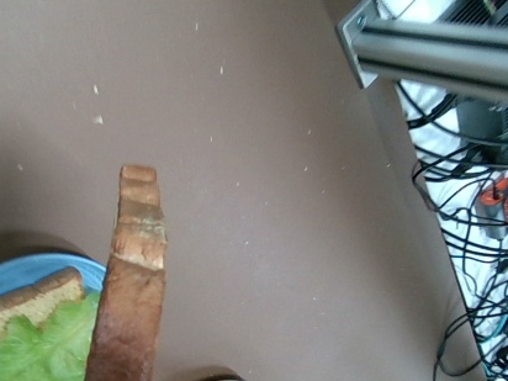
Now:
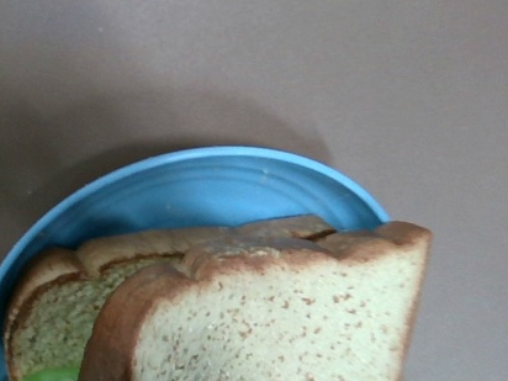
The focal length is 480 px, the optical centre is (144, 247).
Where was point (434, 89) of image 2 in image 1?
[117, 204]
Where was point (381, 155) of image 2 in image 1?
[104, 235]
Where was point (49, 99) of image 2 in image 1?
out of view
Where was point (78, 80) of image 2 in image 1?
out of view
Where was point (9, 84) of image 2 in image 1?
out of view
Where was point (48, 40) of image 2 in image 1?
out of view
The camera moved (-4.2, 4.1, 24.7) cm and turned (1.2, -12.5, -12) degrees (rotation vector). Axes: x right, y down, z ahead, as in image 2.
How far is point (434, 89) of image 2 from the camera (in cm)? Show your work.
In image 1: (117, 204)
Lens distortion: small
Without the rotation = (117, 204) rotated by (-1.2, 12.5, 12) degrees = (230, 220)
Disparity in x = 230 - 434 = -204 px
Pixels from centre = 230 - 144 = 86 px
Depth = (focal length * move right - pixels from centre * move ahead) / disparity = (480 * (-4.2) - 86 * 24.7) / (-204) = (-2016 - 2124.2) / (-204) = -4140.2 / (-204) = 20.3 cm
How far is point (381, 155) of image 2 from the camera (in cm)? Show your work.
In image 1: (104, 235)
Lens distortion: small
Without the rotation = (104, 235) rotated by (-1.2, 12.5, 12) degrees = (211, 248)
Disparity in x = 211 - 381 = -170 px
Pixels from centre = 211 - 144 = 67 px
Depth = (focal length * move right - pixels from centre * move ahead) / disparity = (480 * (-4.2) - 67 * 24.7) / (-170) = (-2016 - 1654.9) / (-170) = -3670.9 / (-170) = 21.6 cm
